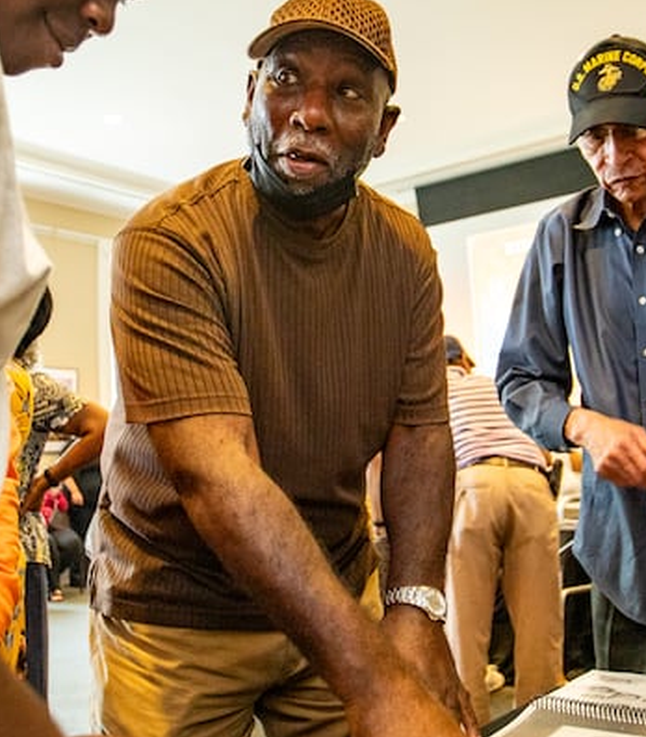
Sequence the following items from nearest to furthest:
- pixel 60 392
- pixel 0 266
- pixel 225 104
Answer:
pixel 0 266, pixel 60 392, pixel 225 104

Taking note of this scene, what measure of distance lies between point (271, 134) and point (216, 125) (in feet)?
18.7

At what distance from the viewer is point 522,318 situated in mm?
1938

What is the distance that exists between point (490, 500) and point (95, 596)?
2.33m

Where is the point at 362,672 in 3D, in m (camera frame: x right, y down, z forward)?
(0.04, 0.31, 0.92)

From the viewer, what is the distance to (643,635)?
5.57ft

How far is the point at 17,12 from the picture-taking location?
57 centimetres

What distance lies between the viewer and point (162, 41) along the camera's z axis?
536 cm

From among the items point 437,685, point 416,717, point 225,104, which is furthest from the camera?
point 225,104

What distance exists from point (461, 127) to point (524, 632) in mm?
4848

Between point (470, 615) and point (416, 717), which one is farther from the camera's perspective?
point (470, 615)

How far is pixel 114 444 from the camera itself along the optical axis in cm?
137

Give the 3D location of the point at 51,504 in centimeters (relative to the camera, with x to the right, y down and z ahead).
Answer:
(-199, 98, 643)

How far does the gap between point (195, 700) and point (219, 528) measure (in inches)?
13.5

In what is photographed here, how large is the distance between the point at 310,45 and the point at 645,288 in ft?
2.72

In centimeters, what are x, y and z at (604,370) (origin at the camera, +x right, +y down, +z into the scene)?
(56, 0, 177)

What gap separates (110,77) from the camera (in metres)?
5.83

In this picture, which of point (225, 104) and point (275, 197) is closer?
point (275, 197)

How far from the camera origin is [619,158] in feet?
5.63

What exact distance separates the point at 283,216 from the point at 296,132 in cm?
13

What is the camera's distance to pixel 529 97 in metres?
6.65

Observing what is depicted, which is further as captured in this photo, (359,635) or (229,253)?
(229,253)

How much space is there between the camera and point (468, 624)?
11.3ft
